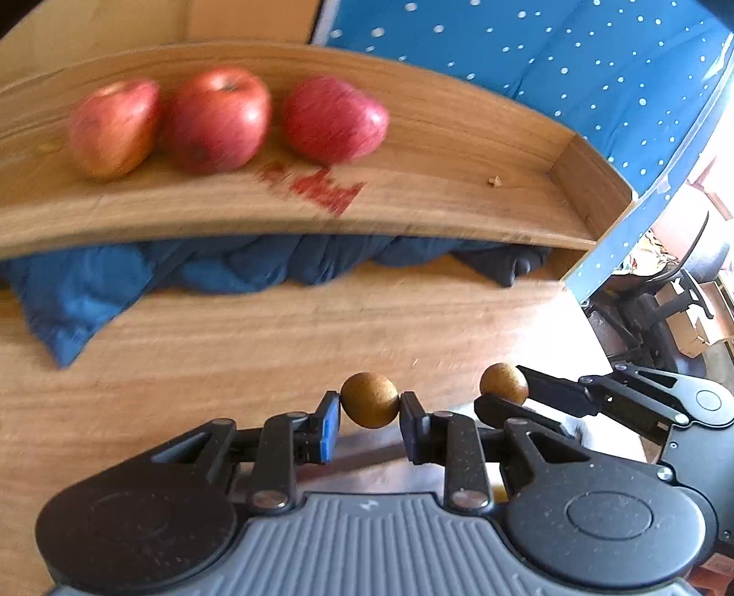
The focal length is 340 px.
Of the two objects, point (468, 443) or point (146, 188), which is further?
point (146, 188)

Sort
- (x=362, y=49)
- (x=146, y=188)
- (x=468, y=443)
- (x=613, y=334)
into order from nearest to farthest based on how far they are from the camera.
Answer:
(x=468, y=443)
(x=146, y=188)
(x=362, y=49)
(x=613, y=334)

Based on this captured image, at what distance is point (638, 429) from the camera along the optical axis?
0.123 meters

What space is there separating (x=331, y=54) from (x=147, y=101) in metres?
0.128

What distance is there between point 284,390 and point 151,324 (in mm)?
99

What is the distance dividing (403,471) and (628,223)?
44.4cm

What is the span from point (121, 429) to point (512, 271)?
1.081ft

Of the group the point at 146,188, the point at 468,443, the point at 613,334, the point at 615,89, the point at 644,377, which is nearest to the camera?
the point at 468,443

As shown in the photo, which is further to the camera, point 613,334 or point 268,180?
point 613,334

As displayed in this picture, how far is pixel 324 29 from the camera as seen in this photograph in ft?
0.620

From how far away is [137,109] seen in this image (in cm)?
13.5

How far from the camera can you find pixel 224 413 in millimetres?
174

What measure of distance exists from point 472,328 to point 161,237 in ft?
0.762

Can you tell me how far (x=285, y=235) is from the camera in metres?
0.214

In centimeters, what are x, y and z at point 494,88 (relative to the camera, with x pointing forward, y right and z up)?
(26.2, 11.9, 20.1)

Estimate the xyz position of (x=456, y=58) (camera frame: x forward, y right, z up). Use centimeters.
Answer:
(22.4, 7.3, 19.9)

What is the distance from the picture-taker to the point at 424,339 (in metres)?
0.245

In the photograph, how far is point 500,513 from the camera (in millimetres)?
54

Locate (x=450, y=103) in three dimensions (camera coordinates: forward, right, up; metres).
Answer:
(0.250, 0.070, 0.166)

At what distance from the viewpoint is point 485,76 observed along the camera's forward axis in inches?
9.73

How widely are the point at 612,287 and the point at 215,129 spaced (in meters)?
1.912

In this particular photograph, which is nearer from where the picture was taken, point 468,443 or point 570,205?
point 468,443

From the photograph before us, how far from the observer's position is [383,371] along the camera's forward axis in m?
0.220
